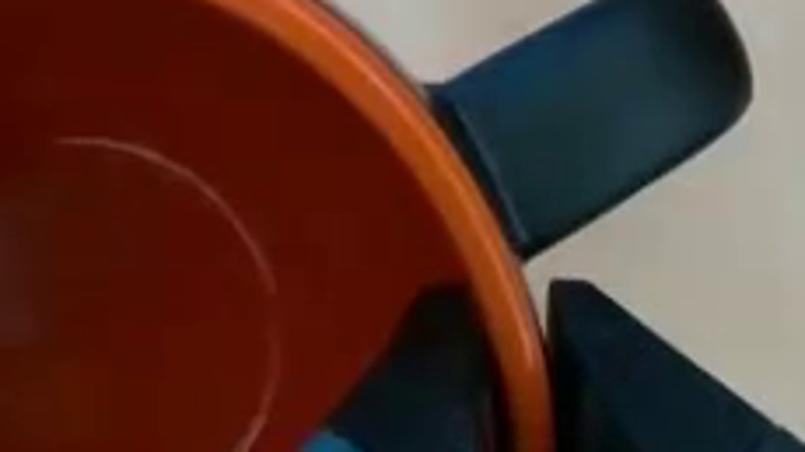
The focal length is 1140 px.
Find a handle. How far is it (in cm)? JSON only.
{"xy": [593, 103], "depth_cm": 12.0}
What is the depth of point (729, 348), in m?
0.328
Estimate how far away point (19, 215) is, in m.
0.140
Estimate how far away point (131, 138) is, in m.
0.137
